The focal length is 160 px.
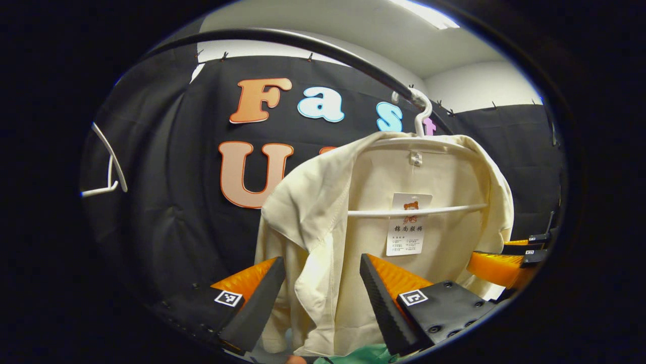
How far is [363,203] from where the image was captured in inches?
6.97

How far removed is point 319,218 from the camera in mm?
154

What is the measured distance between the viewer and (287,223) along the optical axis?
16.5cm

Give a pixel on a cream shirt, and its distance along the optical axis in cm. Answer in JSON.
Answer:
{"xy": [404, 202], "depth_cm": 16.9}

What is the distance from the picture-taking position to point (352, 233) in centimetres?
17.4

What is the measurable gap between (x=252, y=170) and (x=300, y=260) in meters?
0.49

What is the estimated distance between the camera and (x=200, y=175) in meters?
0.53

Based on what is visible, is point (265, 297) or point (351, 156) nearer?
point (265, 297)

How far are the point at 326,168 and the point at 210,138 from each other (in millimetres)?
632

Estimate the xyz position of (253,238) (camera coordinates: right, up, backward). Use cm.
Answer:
(-28.1, -25.3, -58.4)

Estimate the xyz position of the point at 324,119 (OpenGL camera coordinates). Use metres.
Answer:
(0.011, 0.330, -0.675)

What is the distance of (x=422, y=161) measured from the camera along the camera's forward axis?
16.9 cm

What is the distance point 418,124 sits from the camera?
160 mm

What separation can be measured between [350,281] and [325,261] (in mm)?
81

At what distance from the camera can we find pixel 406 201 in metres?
0.17

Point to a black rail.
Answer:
[303,43]

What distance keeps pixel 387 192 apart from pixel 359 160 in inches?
2.10

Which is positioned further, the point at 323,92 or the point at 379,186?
the point at 323,92

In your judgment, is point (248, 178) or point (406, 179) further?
point (248, 178)

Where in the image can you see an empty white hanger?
(112, 172)
